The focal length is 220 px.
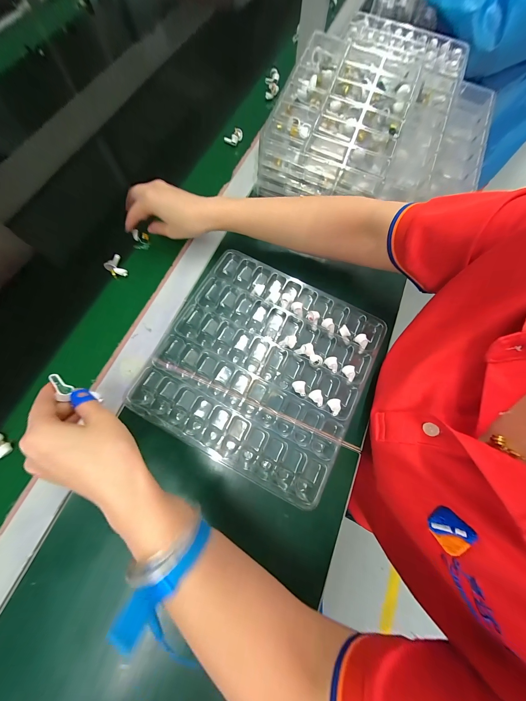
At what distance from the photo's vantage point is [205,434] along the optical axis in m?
0.273

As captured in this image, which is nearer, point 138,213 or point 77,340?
point 138,213

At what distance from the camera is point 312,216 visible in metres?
0.279

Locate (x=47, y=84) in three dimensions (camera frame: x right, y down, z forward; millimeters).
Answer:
(-635, -782, 658)

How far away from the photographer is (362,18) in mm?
488

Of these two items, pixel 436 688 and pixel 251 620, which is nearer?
pixel 436 688

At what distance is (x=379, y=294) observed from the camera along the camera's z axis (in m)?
0.348

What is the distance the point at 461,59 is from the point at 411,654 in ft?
2.968

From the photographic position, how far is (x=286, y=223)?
0.953ft

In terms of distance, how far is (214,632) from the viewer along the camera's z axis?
160 mm

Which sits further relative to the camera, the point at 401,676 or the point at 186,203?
the point at 186,203

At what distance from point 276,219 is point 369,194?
14.6 cm

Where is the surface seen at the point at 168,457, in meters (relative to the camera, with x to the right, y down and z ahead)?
(-0.133, 0.152, 0.316)

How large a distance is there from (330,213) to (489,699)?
1.265ft

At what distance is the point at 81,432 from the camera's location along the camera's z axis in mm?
178

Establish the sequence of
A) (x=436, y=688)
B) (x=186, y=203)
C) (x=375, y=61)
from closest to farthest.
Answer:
(x=436, y=688)
(x=186, y=203)
(x=375, y=61)

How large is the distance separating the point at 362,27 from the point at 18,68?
0.914m

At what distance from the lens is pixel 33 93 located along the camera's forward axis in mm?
667

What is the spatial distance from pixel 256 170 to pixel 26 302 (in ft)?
1.514

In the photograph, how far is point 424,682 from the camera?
0.130 meters

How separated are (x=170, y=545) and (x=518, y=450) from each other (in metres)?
0.254

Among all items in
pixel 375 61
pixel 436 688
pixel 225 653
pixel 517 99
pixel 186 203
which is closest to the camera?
pixel 436 688

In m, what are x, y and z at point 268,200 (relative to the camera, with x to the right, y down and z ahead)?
(0.007, -0.199, 0.297)
